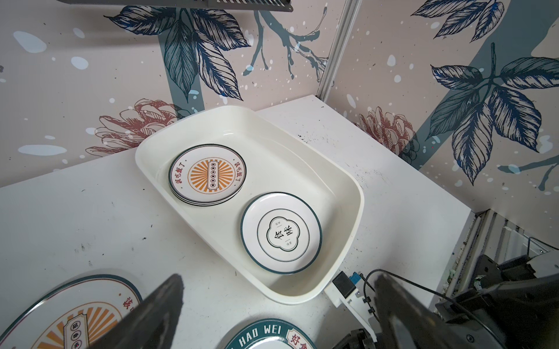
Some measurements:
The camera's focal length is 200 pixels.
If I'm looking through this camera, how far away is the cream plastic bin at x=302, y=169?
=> 54.9 cm
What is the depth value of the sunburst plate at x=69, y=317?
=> 29.7 cm
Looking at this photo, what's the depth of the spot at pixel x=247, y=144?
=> 60.4 cm
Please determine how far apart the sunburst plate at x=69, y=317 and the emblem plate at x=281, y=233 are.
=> 36.2 cm
